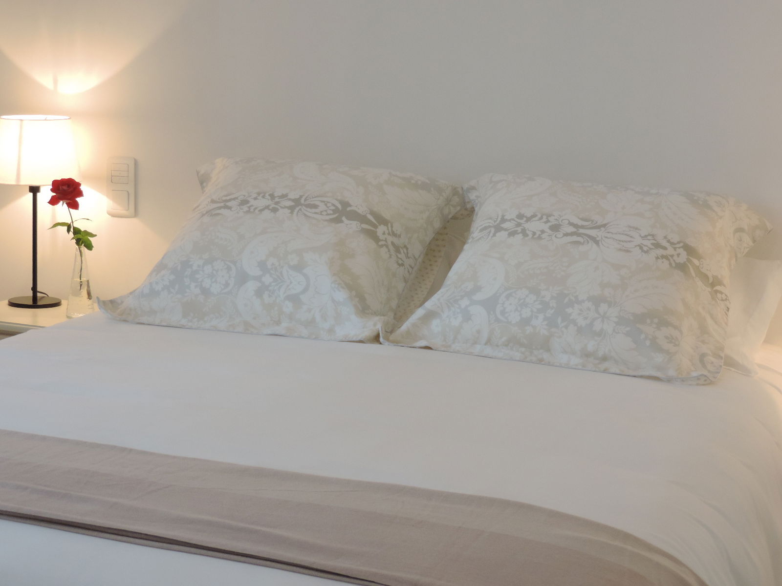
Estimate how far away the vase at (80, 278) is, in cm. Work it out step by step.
Edges: (84, 247), (74, 317)
Actual size ~ 18.1 cm
Size in pixels = sqrt((84 - 74)**2 + (317 - 247)**2) = 71 px
Focal length ~ 1580 px
Depth = focal length * actual size / size in pixels = 1580 * 18.1 / 71 = 402.8 cm
